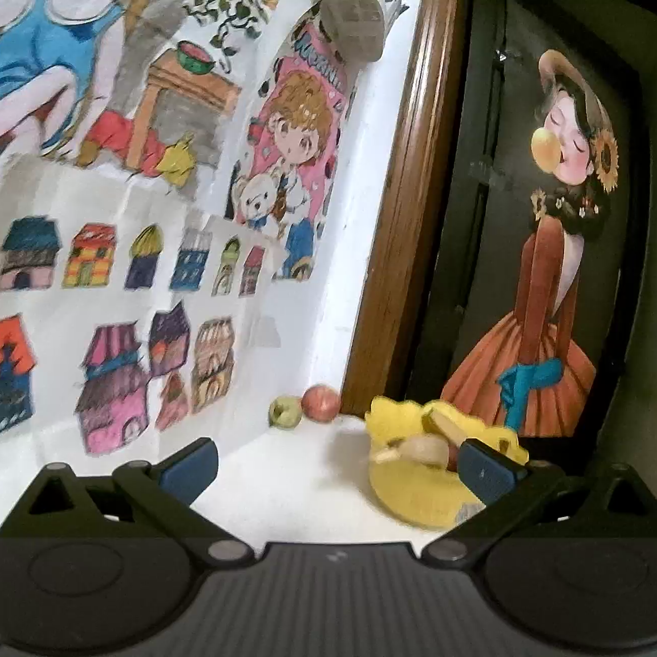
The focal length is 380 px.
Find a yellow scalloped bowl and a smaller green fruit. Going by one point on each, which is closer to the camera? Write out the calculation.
Yellow scalloped bowl: at (423, 496), depth ≈ 35.8 cm
Smaller green fruit: at (285, 414), depth ≈ 57.5 cm
Comparison: 35.8 < 57.5
Closer to the camera: yellow scalloped bowl
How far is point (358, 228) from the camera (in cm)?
65.8
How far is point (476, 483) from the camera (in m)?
0.119
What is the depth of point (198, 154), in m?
0.291
